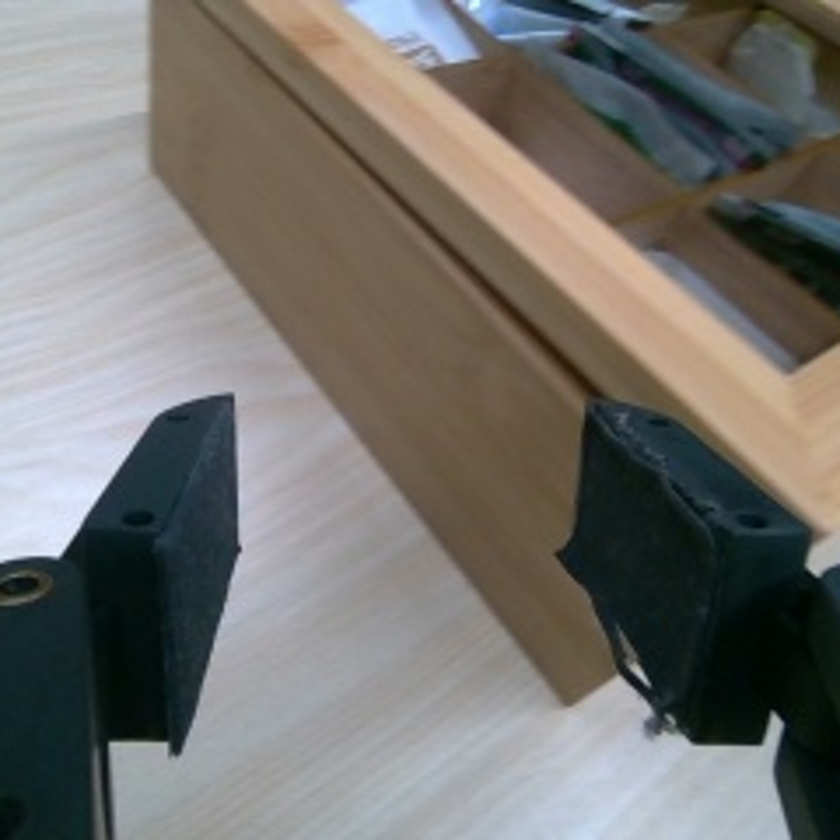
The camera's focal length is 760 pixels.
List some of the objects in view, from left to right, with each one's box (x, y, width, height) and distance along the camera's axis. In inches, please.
clear plastic bag: [508, 35, 213, 151]; 8.4 in
clear plastic bag: [644, 248, 154, 123]; 8.1 in

